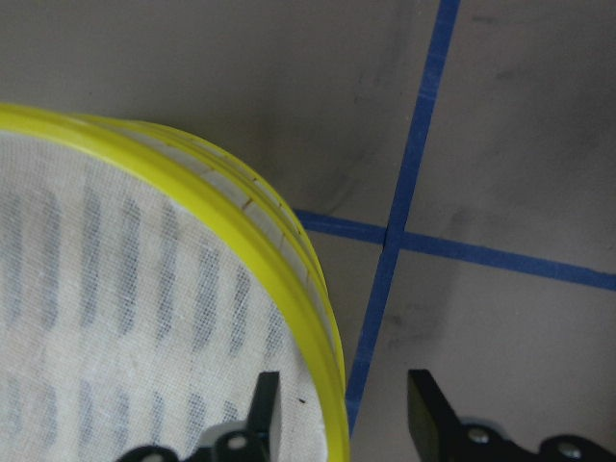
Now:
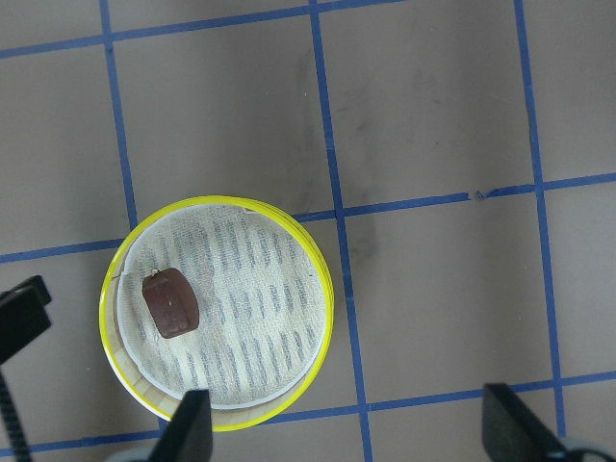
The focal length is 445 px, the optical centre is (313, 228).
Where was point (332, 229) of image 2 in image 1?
[367, 265]
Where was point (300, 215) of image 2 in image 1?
[313, 215]
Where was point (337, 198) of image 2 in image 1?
[400, 208]
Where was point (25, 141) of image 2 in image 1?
out of view
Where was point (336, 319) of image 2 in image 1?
hidden
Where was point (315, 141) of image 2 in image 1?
[400, 68]
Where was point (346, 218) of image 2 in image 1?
[402, 254]
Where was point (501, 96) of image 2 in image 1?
out of view
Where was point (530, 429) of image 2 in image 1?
on the gripper
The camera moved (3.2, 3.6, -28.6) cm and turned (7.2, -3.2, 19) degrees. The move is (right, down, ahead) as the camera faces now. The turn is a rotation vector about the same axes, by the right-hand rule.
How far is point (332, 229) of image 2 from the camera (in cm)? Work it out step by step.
In image 1: (367, 265)
Lens distortion: small
With the camera's turn undone = (367, 265) rotated by (-7.2, 3.2, -19) degrees = (412, 297)
Disparity in x = 412 - 332 = 80 px
Pixels from centre = 412 - 313 = 99 px
Depth = (focal length × move right - pixels from centre × move ahead) / disparity = (445 × 3.2 - 99 × (-28.6)) / 80 = (1424 - (-2831.4)) / 80 = 4255.4 / 80 = 53.2 cm
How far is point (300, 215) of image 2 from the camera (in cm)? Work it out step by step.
In image 1: (313, 215)
Lens distortion: small
With the camera's turn undone = (313, 215) rotated by (-7.2, 3.2, -19) degrees = (342, 267)
Disparity in y = 267 - 215 = 52 px
Pixels from centre = 267 - 228 = 39 px
Depth = (focal length × move down - pixels from centre × move ahead) / disparity = (445 × 3.6 - 39 × (-28.6)) / 52 = (1602 - (-1115.4)) / 52 = 2717.4 / 52 = 52.3 cm
